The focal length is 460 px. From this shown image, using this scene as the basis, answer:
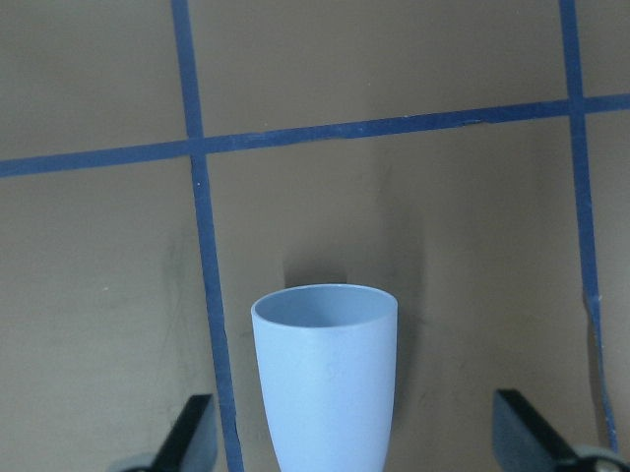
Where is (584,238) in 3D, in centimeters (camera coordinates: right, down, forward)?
(15.6, 0.1, 26.5)

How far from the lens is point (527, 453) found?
0.121 m

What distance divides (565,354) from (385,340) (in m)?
0.132

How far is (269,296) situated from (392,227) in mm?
81

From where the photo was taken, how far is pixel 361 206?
0.264m

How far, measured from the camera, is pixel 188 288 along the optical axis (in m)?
0.267

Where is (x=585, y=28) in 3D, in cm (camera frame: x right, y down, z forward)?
(15.1, -11.8, 25.5)

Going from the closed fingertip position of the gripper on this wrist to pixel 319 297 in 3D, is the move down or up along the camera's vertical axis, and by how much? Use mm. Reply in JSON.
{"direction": "up", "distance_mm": 24}

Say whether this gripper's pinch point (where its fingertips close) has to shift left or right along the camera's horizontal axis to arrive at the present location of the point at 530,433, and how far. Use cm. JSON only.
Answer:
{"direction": "right", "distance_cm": 4.3}

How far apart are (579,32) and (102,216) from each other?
29.0 cm

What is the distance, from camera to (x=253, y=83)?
25.7 cm

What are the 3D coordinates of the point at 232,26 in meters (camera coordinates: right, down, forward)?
(-0.047, -0.118, 0.255)

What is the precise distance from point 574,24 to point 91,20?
0.271m

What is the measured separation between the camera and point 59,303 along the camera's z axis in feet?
0.878

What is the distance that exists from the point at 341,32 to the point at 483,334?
19.3cm

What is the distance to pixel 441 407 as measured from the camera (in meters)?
0.274

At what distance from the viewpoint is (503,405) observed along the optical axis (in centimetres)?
13.6

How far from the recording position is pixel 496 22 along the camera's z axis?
0.255m

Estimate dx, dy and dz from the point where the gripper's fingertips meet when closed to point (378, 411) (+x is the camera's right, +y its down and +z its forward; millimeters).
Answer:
(17, 25, 56)

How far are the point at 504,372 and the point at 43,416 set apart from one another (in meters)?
0.277

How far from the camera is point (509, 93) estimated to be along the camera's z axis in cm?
25.8

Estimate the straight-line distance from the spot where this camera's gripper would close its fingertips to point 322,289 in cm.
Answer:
10.6
